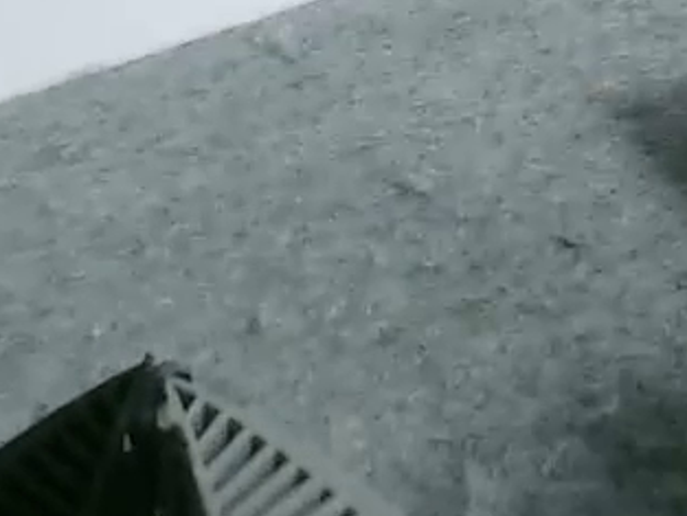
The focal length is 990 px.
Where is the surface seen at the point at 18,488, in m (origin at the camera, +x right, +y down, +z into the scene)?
(-0.034, 0.024, 0.102)

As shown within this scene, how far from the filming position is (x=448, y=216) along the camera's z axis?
31.9cm

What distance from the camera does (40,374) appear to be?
0.950 ft

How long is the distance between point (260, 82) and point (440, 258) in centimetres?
13.9

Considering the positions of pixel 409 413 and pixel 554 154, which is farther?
pixel 554 154

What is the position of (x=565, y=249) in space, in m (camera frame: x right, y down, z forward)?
(0.064, -0.003, 0.300)

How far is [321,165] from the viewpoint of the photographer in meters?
0.353

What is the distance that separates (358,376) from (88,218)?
13.2 centimetres

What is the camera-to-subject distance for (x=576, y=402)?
0.255 meters

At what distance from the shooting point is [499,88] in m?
0.373

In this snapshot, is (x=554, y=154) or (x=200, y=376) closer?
(x=200, y=376)

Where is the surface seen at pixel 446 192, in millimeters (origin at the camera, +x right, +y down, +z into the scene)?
(33, -22, 330)

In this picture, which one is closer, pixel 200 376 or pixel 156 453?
pixel 156 453

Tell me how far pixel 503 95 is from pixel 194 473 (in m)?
0.284

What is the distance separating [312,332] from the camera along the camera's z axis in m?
0.288

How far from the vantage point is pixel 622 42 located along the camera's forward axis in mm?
385

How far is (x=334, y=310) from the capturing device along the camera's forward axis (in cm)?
29.4

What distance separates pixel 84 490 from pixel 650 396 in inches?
7.12

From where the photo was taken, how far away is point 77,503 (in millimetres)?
103

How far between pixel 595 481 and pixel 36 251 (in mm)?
200

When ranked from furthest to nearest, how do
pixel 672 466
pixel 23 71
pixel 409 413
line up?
1. pixel 23 71
2. pixel 409 413
3. pixel 672 466

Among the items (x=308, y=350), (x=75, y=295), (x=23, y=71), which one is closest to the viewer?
(x=308, y=350)

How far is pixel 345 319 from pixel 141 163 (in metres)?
0.126
